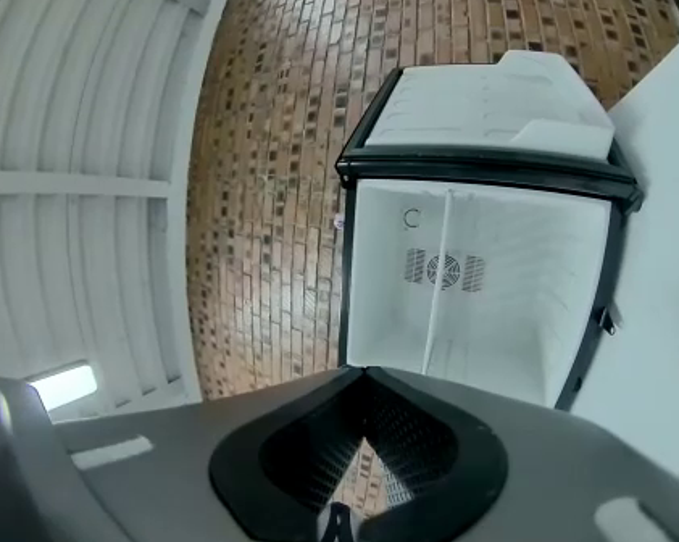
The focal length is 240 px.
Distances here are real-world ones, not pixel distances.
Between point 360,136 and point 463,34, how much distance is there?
0.656 meters

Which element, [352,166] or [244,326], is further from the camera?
[244,326]

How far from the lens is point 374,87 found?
2.279 ft

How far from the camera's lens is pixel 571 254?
1.088ft

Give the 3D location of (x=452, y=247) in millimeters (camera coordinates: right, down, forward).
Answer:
(270, -54, 541)

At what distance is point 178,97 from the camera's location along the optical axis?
127.9 centimetres

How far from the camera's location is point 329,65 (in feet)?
2.479

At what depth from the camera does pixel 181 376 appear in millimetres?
1811

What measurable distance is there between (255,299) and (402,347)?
771mm

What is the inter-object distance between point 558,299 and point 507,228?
19.3 centimetres

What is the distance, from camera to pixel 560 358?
12.62 inches

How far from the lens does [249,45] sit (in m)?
0.934

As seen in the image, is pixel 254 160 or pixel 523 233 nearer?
pixel 523 233

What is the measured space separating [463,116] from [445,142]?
0.322ft

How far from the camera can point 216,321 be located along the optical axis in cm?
130.1

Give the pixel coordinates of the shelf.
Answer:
(445, 266)

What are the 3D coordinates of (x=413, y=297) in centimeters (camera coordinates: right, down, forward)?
(19.3, 7.1, 61.6)

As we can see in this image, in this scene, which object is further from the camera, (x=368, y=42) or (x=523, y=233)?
(x=368, y=42)
